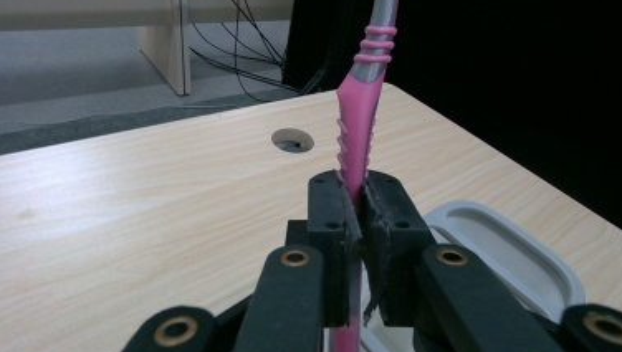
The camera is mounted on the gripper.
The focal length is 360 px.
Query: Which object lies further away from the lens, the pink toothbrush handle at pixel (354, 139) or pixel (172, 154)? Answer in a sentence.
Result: It's pixel (172, 154).
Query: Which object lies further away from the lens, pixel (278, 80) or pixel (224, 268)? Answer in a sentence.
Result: It's pixel (278, 80).
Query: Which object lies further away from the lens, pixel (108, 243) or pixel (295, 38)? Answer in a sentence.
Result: It's pixel (295, 38).
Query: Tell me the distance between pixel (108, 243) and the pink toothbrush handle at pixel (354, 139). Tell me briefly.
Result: Best guess: 24.6 cm.
